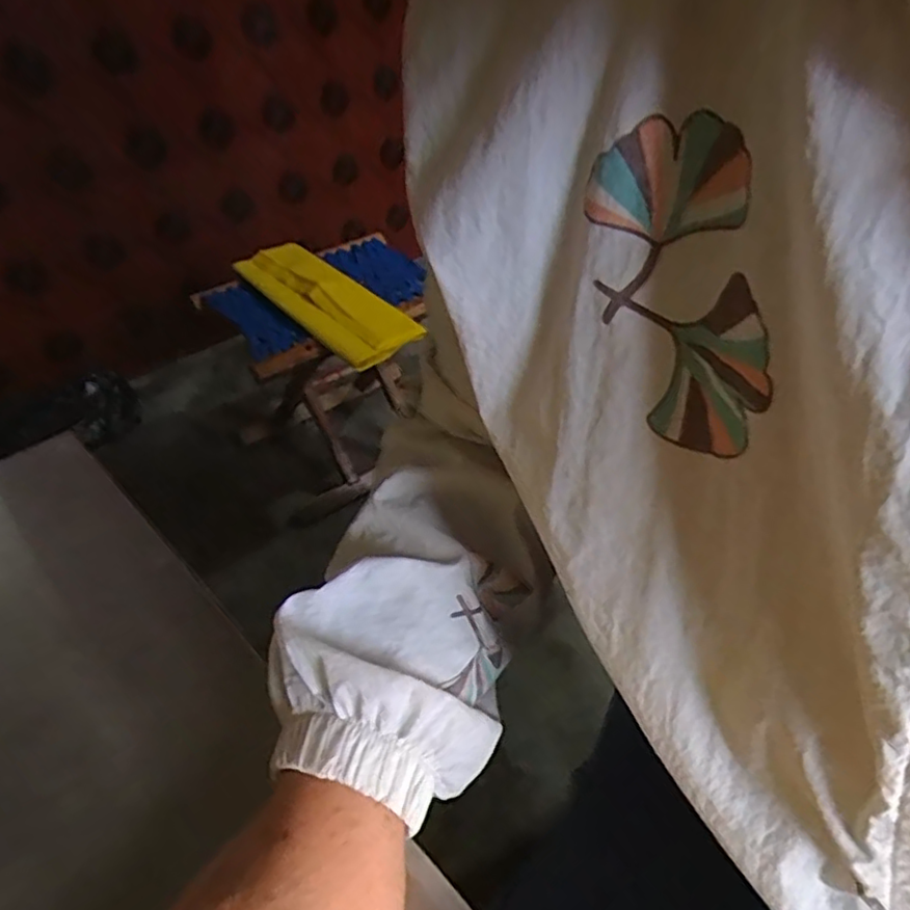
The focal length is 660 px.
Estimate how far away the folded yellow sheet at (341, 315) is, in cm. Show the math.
Edges: (257, 253), (395, 353)
True size ≈ 20.3 cm
Apparent size = √((395 − 257)² + (353 − 253)²) = 170 px
Distance from the camera = focal length × true size ÷ apparent size = 660 × 20.3 ÷ 170 = 78.8 cm
